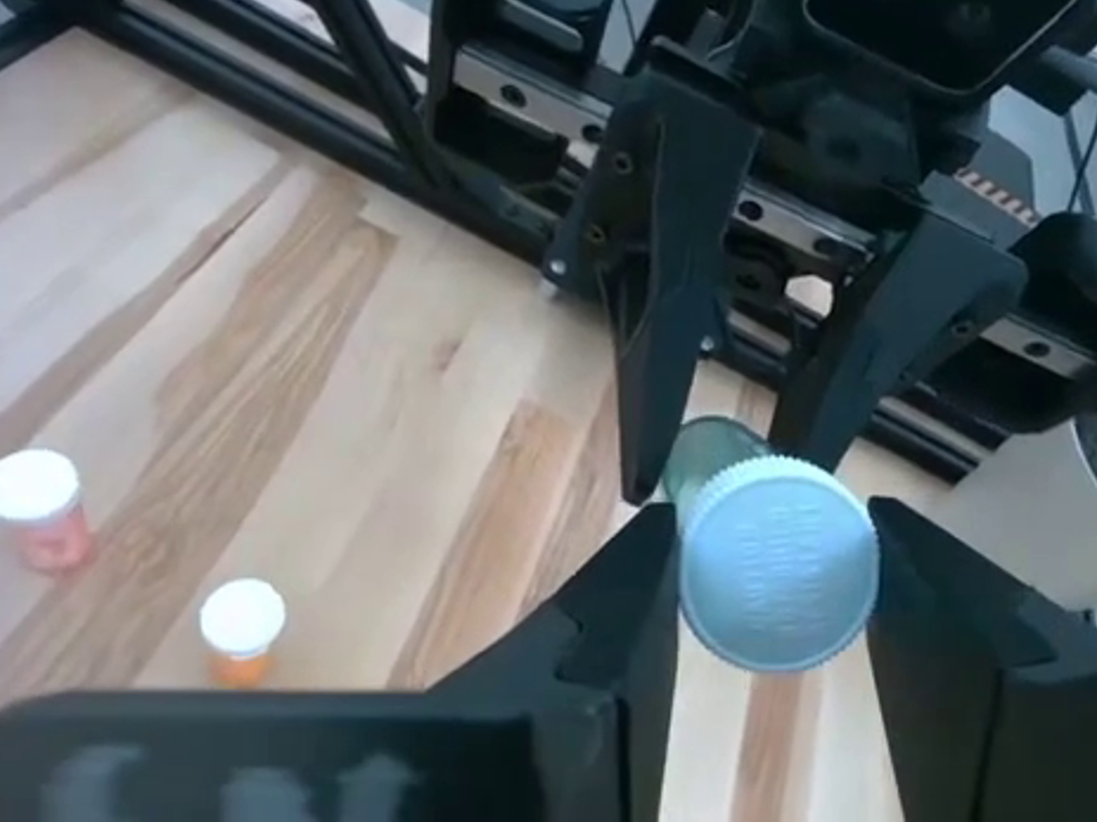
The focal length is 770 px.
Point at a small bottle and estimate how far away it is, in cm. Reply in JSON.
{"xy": [31, 489], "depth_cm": 25.8}
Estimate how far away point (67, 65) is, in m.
0.421
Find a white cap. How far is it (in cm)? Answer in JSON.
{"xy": [780, 538], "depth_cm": 9.1}
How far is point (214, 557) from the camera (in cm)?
32.8
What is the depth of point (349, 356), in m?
0.407
